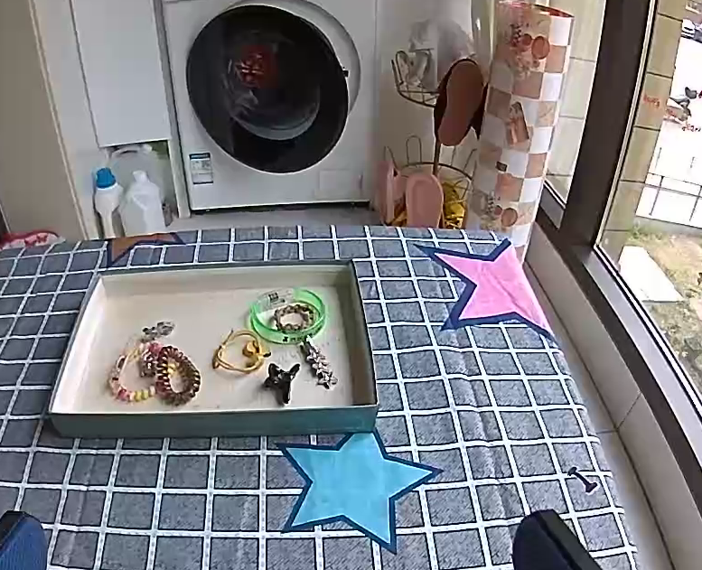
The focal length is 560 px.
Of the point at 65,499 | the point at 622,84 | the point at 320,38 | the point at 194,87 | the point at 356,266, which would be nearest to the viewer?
the point at 65,499

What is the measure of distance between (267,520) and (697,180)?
1114mm

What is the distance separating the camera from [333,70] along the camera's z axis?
1333 millimetres

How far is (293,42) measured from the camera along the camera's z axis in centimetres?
134.0

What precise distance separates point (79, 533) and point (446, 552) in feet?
0.951

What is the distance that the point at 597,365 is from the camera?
1288mm

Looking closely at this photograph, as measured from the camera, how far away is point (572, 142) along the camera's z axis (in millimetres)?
1414

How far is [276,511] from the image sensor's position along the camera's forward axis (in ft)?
1.325

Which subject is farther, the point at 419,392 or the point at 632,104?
the point at 632,104

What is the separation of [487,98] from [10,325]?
3.562 ft

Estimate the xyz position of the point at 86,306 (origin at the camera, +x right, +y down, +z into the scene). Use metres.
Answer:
(-0.279, 0.018, 0.542)

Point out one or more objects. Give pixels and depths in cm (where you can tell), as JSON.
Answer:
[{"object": "shallow tray", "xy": [217, 422], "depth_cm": 44.5}, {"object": "brown coiled band", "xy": [176, 375]}, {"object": "beaded bracelet", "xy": [131, 377]}, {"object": "black clip", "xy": [280, 381], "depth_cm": 49.0}, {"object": "green bangle", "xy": [287, 313]}]

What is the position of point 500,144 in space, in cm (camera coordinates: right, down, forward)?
(34.9, -32.9, 122.9)

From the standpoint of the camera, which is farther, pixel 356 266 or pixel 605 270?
pixel 605 270

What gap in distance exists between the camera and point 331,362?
532 mm

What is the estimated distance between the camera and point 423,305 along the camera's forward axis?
60.9cm

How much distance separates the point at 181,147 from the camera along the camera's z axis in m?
1.632

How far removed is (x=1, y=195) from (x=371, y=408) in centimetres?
126.3
